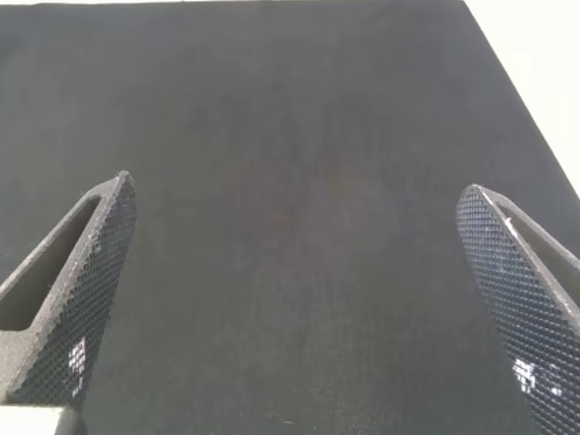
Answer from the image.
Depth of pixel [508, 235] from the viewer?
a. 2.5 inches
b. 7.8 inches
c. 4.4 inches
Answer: c.
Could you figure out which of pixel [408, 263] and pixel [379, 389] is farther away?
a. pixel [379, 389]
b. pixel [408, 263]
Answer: b.
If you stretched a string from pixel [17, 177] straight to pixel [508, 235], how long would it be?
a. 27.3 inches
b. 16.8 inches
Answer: b.
